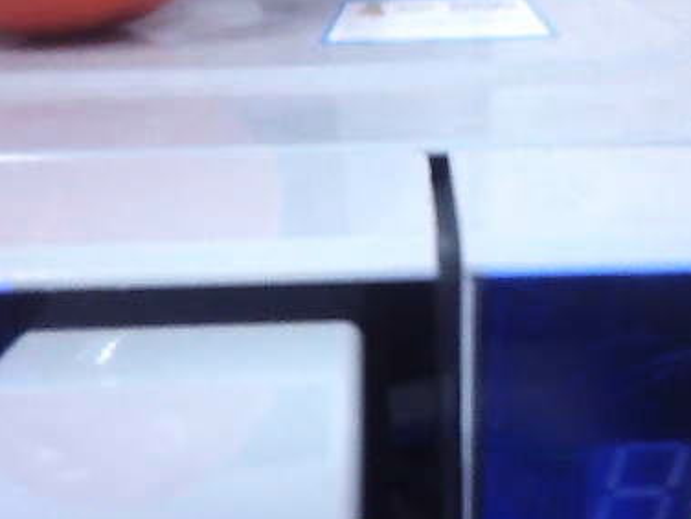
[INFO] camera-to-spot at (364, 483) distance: 6.2 centimetres
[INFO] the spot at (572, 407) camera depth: 8.0 centimetres
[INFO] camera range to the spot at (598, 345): 7.7 centimetres
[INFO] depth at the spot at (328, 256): 7.7 centimetres
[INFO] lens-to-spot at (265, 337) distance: 7.5 centimetres
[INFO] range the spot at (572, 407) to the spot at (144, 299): 4.2 centimetres
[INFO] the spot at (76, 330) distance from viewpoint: 7.9 centimetres
